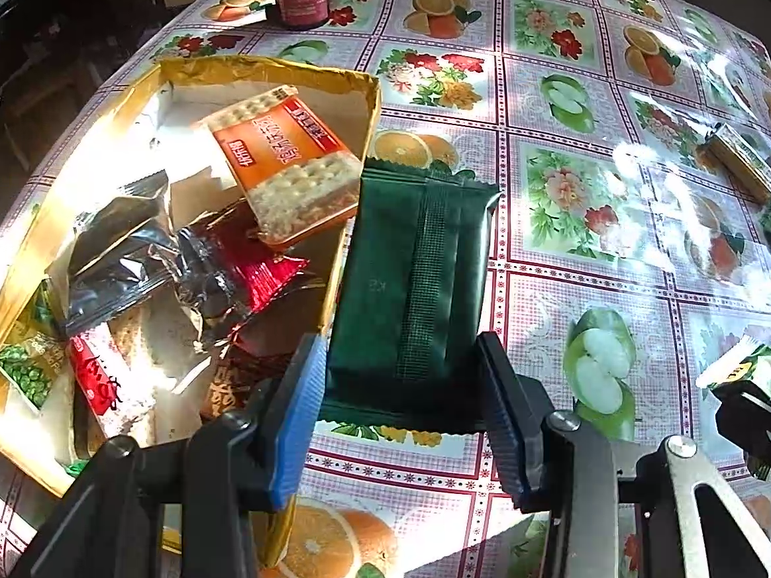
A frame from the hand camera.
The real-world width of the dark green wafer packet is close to 4.5 cm.
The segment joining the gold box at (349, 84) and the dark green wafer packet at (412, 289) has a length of 19.8 cm.
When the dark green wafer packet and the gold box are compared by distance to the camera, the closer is the dark green wafer packet.
